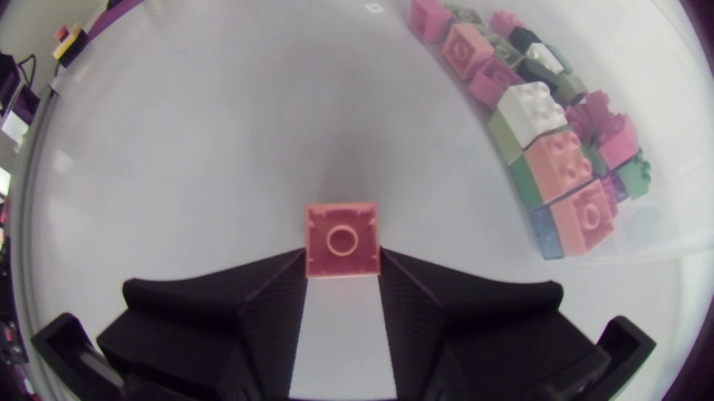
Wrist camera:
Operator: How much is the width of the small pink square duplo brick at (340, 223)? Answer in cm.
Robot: 2.9 cm
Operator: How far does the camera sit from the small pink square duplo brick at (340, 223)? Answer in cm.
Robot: 10.4 cm
